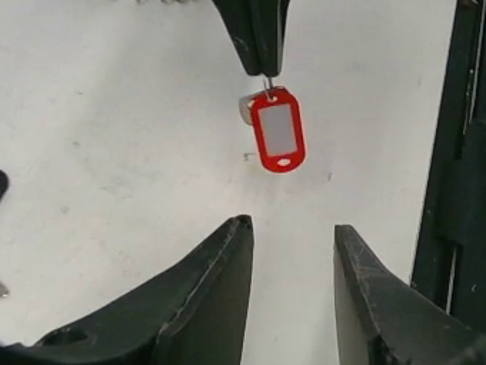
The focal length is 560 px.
Robot, how far forward along the gripper's pointing direction is the red-tagged key from your fingertips?
[A] 0.013 m
[B] 0.049 m
[C] 0.026 m
[D] 0.094 m
-> D
Check: the red-tagged key lies to the left of the end effector?
[A] No
[B] Yes
-> B
